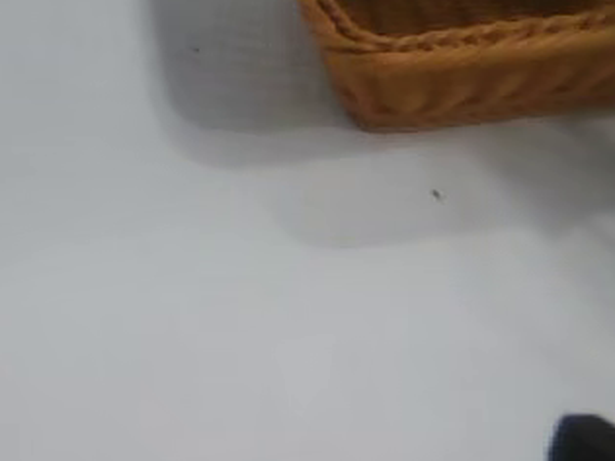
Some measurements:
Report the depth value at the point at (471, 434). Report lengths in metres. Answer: 0.365 metres
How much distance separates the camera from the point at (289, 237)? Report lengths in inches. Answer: 16.3 inches
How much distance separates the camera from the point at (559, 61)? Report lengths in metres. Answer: 0.407 metres
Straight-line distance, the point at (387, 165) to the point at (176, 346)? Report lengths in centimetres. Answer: 12.7 centimetres
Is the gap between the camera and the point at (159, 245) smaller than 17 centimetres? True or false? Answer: False
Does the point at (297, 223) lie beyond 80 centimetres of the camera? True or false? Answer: False
